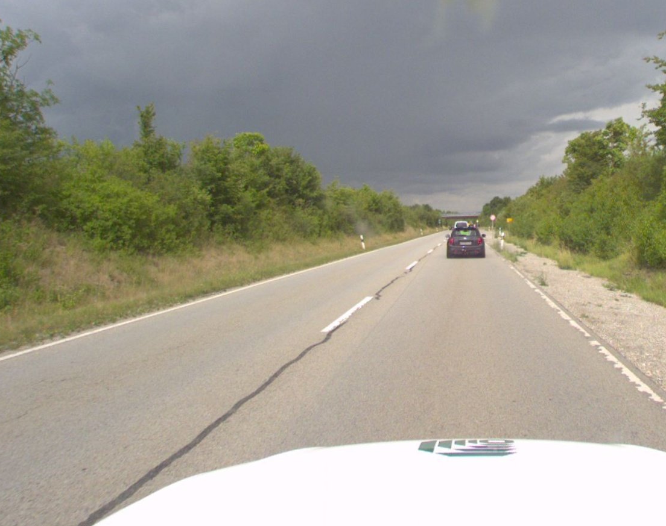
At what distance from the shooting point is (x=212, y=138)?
28973mm

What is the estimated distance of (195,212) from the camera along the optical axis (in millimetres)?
25620

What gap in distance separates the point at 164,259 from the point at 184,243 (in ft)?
8.10

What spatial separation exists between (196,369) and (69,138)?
18.8 metres

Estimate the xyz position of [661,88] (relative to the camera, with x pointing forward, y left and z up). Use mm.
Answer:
(19596, -12342, 6459)

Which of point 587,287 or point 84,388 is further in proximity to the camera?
point 587,287

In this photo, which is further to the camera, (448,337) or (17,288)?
(17,288)

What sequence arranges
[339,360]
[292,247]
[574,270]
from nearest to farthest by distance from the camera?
[339,360] → [574,270] → [292,247]

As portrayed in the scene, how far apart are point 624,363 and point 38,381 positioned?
606 centimetres

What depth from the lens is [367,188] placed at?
7821 centimetres

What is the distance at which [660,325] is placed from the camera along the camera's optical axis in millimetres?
8244

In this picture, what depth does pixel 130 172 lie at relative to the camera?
76.0 ft

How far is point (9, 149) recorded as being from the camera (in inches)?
710

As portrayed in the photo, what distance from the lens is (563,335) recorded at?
24.6 feet

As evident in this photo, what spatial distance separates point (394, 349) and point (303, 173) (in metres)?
37.6

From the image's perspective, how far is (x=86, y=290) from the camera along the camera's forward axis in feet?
53.4

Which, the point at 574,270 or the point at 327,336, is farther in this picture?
the point at 574,270

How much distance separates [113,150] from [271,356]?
19.5m

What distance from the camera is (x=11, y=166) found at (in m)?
18.9

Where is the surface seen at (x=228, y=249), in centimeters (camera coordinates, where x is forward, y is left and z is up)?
(2698, 417, 64)

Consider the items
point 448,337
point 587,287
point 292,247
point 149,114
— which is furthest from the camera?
point 292,247

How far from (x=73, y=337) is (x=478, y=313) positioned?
6150 mm

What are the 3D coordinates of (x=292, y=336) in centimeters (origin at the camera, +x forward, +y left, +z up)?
(852, 47, -99)
